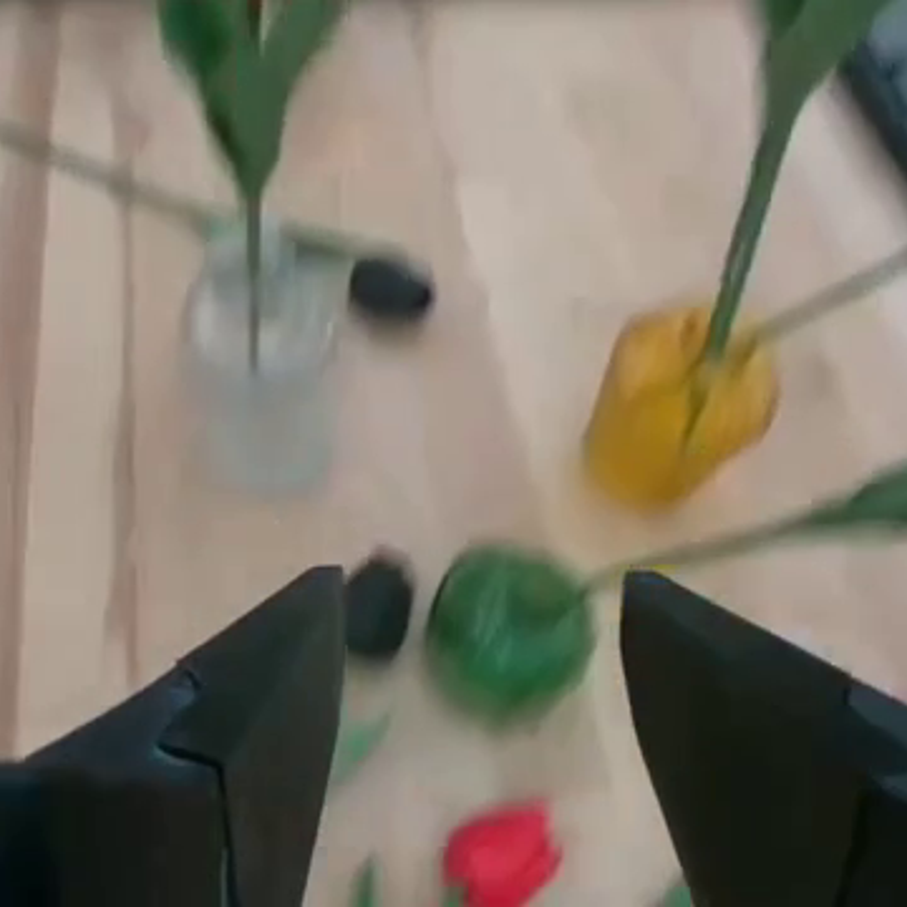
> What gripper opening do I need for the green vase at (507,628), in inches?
2.4 in
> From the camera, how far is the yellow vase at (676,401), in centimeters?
32.7 cm
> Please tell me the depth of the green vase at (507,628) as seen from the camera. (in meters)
0.293 m
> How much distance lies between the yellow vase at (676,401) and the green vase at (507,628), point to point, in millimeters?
116 mm
